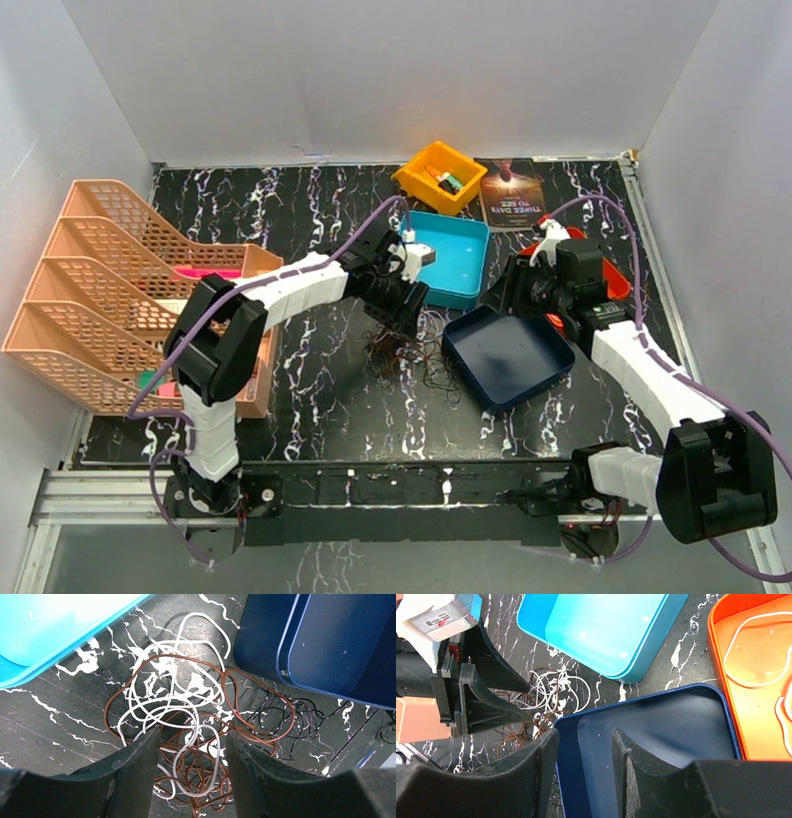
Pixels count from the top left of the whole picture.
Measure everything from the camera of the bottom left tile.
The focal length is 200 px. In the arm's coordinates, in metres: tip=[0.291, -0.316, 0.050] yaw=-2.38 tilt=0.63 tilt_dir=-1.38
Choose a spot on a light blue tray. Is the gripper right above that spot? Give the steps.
Light blue tray: pixel (46, 631)
Going straight down, the gripper lands at: (178, 717)
Offset right in the picture ~ -0.084 m
Offset up in the picture ~ 0.070 m
Picture right, in the arm's axes = (cos(yaw), sin(yaw)) = (cos(-2.38), sin(-2.38)) = (-0.724, -0.690)
Picture up, in the arm's axes = (-sin(yaw), cos(yaw)) = (0.690, -0.724)
Move = offset right * picture right + offset up * picture up = -0.084 * (-0.724, -0.690) + 0.070 * (0.690, -0.724) = (0.109, 0.007) m
Goal = tip + move = (0.291, -0.316) + (0.109, 0.007) = (0.400, -0.309) m
Distance to move = sqrt(0.109**2 + 0.007**2) = 0.109 m
Lined up (within 0.02 m)? 0.109 >= 0.02, so no
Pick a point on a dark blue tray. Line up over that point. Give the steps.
Dark blue tray: pixel (335, 640)
Going straight down, the gripper lands at: (178, 717)
Offset right in the picture ~ 0.172 m
Offset up in the picture ~ 0.063 m
Picture right, in the arm's axes = (cos(yaw), sin(yaw)) = (cos(-2.38), sin(-2.38)) = (-0.724, -0.690)
Picture up, in the arm's axes = (-sin(yaw), cos(yaw)) = (0.690, -0.724)
Move = offset right * picture right + offset up * picture up = 0.172 * (-0.724, -0.690) + 0.063 * (0.690, -0.724) = (-0.081, -0.164) m
Goal = tip + move = (0.291, -0.316) + (-0.081, -0.164) = (0.210, -0.480) m
Distance to move = sqrt((-0.081)**2 + (-0.164)**2) = 0.183 m
Lined up before moving (within 0.02 m)? 0.183 >= 0.02, so no
